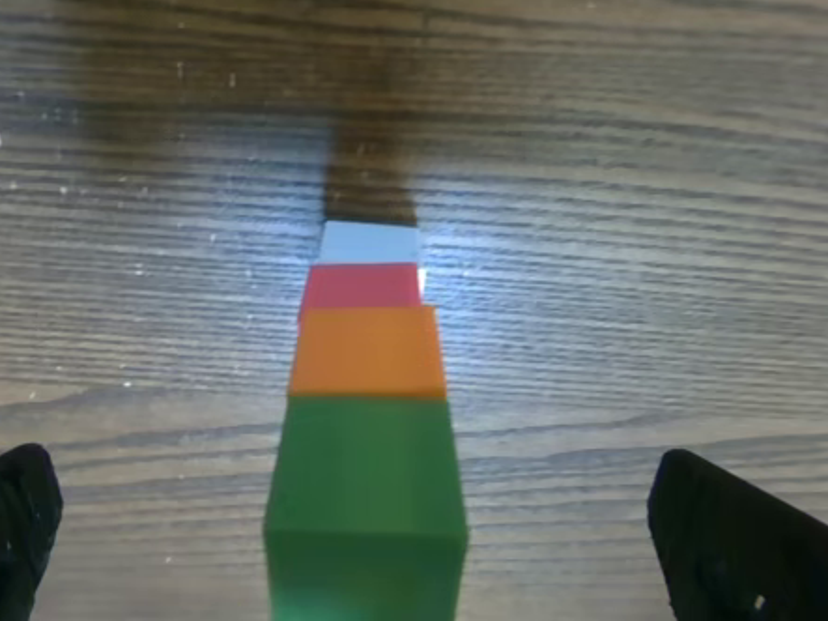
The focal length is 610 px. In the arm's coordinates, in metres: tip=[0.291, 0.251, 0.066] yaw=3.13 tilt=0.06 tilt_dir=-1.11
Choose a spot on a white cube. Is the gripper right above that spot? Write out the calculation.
White cube: at (371, 244)
Where the gripper would land: (356, 478)
Gap right in the picture: about 0.001 m
Gap up in the picture: about 0.014 m
Picture right, in the arm's axes = (cos(yaw), sin(yaw)) = (cos(3.13), sin(3.13)) = (-1.000, 0.012)
Picture up, in the arm's axes = (-sin(yaw), cos(yaw)) = (-0.012, -1.000)
Move = gap right * picture right + gap up * picture up = 0.001 * (-1.000, 0.012) + 0.014 * (-0.012, -1.000) = (-0.001, -0.014) m
Goal = tip + move = (0.291, 0.251) + (-0.001, -0.014) = (0.290, 0.237) m
Length of the move = sqrt((-0.001)^2 + (-0.014)^2) = 0.014 m
Lined up (within 0.02 m)? 0.014 < 0.02, so yes
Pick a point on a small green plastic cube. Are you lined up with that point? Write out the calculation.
Small green plastic cube: at (367, 481)
Where the gripper would land: (356, 478)
Gap right in the picture: about 0.002 m
Gap up in the picture: about 0.011 m
Picture right, in the arm's axes = (cos(yaw), sin(yaw)) = (cos(3.13), sin(3.13)) = (-1.000, 0.012)
Picture up, in the arm's axes = (-sin(yaw), cos(yaw)) = (-0.012, -1.000)
Move = gap right * picture right + gap up * picture up = 0.002 * (-1.000, 0.012) + 0.011 * (-0.012, -1.000) = (-0.002, -0.011) m
Goal = tip + move = (0.291, 0.251) + (-0.002, -0.011) = (0.289, 0.240) m
Length of the move = sqrt((-0.002)^2 + (-0.011)^2) = 0.011 m
Lined up (within 0.02 m)? 0.011 < 0.02, so yes
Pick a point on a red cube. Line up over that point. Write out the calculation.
Red cube: at (365, 285)
Where the gripper would land: (356, 478)
Gap right in the picture: about 0.000 m
Gap up in the picture: about 0.018 m
Picture right, in the arm's axes = (cos(yaw), sin(yaw)) = (cos(3.13), sin(3.13)) = (-1.000, 0.012)
Picture up, in the arm's axes = (-sin(yaw), cos(yaw)) = (-0.012, -1.000)
Move = gap right * picture right + gap up * picture up = 0.000 * (-1.000, 0.012) + 0.018 * (-0.012, -1.000) = (0.000, -0.018) m
Goal = tip + move = (0.291, 0.251) + (0.000, -0.018) = (0.291, 0.233) m
Length of the move = sqrt(0.000^2 + (-0.018)^2) = 0.018 m
Lined up before moving (within 0.02 m)? 0.018 < 0.02, so yes
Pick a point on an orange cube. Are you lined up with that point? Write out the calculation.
Orange cube: at (367, 352)
Where the gripper would land: (356, 478)
Gap right in the picture: about 0.001 m
Gap up in the picture: about 0.016 m
Picture right, in the arm's axes = (cos(yaw), sin(yaw)) = (cos(3.13), sin(3.13)) = (-1.000, 0.012)
Picture up, in the arm's axes = (-sin(yaw), cos(yaw)) = (-0.012, -1.000)
Move = gap right * picture right + gap up * picture up = 0.001 * (-1.000, 0.012) + 0.016 * (-0.012, -1.000) = (-0.001, -0.016) m
Goal = tip + move = (0.291, 0.251) + (-0.001, -0.016) = (0.290, 0.235) m
Length of the move = sqrt((-0.001)^2 + (-0.016)^2) = 0.016 m
Lined up (within 0.02 m)? 0.016 < 0.02, so yes
